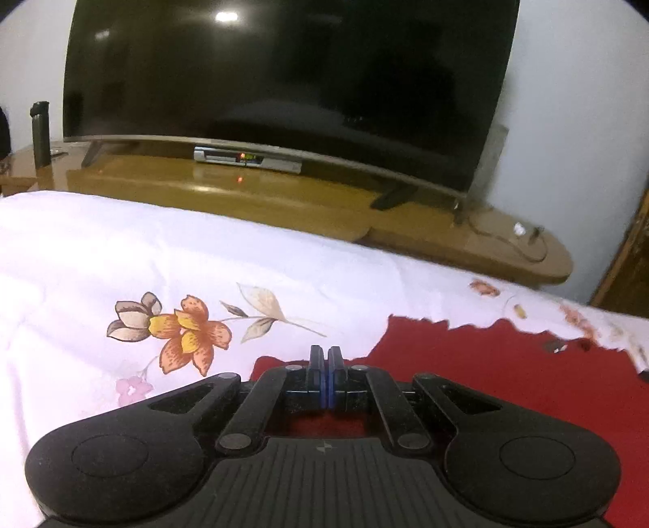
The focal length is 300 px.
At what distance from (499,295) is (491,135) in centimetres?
62.6

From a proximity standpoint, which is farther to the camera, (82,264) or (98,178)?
(98,178)

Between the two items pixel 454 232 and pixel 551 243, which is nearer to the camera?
pixel 454 232

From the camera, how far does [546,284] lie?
1.957 feet

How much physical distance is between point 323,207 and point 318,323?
0.436 metres

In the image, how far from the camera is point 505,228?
0.731 m

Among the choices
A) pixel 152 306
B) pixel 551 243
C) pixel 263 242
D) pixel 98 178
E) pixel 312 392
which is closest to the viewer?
pixel 312 392

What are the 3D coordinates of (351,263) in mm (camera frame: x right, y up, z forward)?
(24, 12, 255)

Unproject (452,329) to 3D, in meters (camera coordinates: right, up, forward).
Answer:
(0.096, -0.038, 0.211)

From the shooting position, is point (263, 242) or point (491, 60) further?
point (491, 60)

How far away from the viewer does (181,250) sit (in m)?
0.220

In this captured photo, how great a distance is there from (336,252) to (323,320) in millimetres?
87

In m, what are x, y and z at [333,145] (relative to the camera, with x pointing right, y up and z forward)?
(0.024, 0.294, 0.640)

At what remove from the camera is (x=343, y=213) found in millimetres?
586

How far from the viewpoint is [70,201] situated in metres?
0.246

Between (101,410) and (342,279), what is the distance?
0.186m

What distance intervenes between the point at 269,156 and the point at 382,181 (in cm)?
27.4

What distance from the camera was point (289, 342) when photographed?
0.173m

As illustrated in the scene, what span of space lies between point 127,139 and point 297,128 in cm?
47.2

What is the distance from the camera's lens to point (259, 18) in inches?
18.50

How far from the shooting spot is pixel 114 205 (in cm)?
25.6

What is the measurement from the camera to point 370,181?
2.325 ft

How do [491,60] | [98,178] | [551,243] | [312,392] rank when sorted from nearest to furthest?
1. [312,392]
2. [491,60]
3. [98,178]
4. [551,243]
